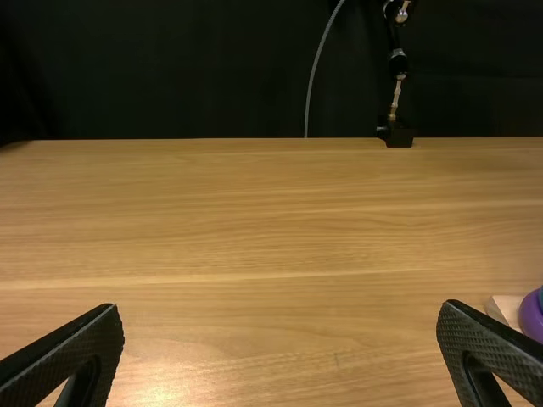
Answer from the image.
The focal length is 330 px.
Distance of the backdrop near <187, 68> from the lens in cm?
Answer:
62.3 centimetres.
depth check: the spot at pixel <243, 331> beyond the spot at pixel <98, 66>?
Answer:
No.
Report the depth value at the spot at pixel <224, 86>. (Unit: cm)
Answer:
64.7 centimetres.
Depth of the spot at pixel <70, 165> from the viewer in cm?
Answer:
49.5 centimetres.
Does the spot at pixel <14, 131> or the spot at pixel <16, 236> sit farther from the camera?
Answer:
The spot at pixel <14, 131>.
